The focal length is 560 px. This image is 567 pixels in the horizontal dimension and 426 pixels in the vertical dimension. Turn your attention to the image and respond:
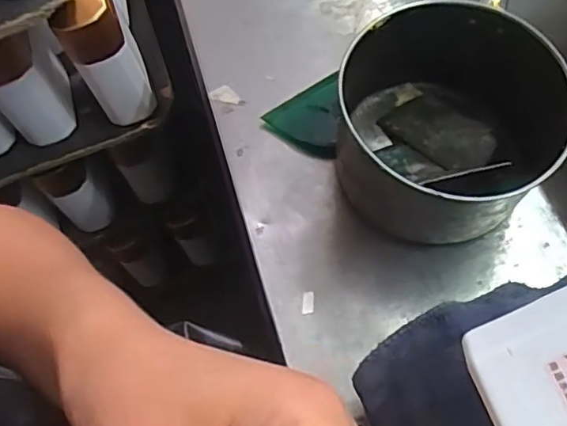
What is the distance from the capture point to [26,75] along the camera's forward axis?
534 millimetres

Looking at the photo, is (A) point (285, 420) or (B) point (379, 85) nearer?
(A) point (285, 420)

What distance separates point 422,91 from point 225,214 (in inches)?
18.16

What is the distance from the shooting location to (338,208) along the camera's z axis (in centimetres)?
38.6

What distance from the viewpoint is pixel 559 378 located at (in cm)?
16.6

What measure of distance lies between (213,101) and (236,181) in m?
0.079

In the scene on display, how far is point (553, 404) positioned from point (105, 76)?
486mm

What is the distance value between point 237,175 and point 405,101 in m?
0.132

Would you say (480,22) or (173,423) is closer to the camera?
(173,423)

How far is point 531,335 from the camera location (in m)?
0.175

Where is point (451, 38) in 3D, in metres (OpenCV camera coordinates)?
(0.110, -0.114, 0.358)

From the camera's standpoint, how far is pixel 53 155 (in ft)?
1.997

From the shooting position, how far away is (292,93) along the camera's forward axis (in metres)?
0.419

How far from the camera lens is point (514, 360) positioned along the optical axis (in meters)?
0.174

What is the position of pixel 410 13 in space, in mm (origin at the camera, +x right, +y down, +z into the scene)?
(78, -122, 337)

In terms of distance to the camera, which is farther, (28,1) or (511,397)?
(28,1)

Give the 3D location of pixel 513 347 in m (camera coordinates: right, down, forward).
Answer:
(0.073, 0.042, 0.176)

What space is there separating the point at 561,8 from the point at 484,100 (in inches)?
4.93

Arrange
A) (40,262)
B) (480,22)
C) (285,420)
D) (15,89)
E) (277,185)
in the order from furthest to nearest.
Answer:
(15,89)
(277,185)
(480,22)
(40,262)
(285,420)

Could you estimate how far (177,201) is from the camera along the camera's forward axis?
77.8cm

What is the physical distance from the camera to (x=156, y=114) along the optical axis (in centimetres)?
60.8

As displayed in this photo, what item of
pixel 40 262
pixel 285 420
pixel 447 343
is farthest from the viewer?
pixel 40 262

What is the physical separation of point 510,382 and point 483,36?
0.253 meters
